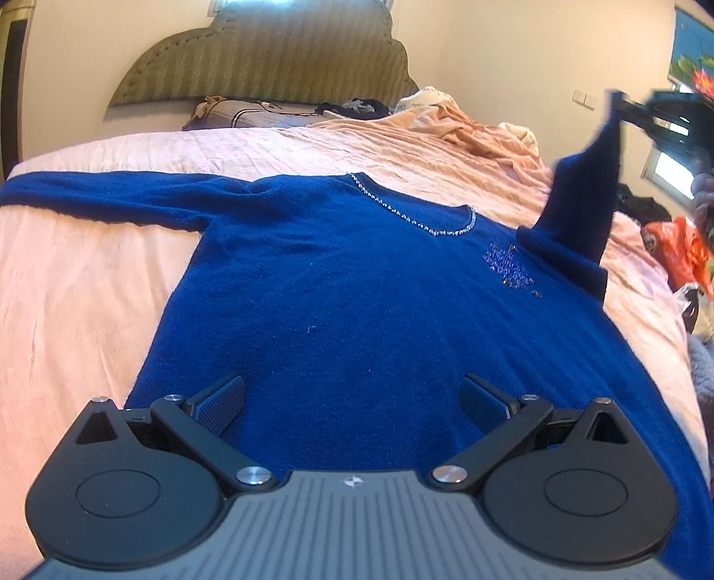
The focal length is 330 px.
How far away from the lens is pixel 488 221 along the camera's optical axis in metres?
0.450

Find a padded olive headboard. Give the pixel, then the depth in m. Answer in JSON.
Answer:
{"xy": [268, 58], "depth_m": 1.232}

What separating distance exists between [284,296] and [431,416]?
0.109 metres

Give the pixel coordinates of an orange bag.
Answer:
[683, 250]

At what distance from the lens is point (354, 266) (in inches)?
9.75

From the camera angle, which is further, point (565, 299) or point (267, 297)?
point (565, 299)

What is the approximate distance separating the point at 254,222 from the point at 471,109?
2.492m

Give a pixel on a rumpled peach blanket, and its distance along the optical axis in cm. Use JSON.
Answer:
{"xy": [446, 130], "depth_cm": 91.4}

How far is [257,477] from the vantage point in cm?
6.1

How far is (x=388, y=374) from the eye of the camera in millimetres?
166

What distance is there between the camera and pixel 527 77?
5.711 ft

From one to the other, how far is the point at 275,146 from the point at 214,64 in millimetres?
1033

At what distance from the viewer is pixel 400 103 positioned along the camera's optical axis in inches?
39.78

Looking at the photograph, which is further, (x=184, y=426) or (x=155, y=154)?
(x=155, y=154)

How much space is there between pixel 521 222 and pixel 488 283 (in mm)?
277

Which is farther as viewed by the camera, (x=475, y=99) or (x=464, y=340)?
(x=475, y=99)

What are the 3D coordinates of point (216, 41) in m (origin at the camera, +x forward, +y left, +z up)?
(1.009, 0.560, 1.074)

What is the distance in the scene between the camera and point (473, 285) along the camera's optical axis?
10.83 inches

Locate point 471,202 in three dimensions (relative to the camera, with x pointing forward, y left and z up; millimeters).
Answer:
(508, -200, 156)

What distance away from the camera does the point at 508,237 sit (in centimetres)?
41.6

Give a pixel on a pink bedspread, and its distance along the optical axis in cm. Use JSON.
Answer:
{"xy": [89, 277], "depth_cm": 16.7}
